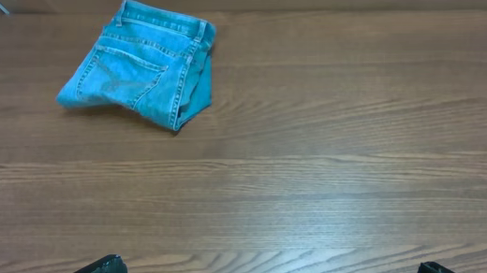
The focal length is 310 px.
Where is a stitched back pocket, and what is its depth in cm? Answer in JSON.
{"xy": [118, 77], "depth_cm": 52.9}
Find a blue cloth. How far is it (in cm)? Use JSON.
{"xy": [143, 71], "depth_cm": 54.3}
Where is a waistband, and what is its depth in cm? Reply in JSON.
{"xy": [135, 11], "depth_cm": 56.6}
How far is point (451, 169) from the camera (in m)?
0.535
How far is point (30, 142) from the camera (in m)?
0.536
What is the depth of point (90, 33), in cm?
65.1
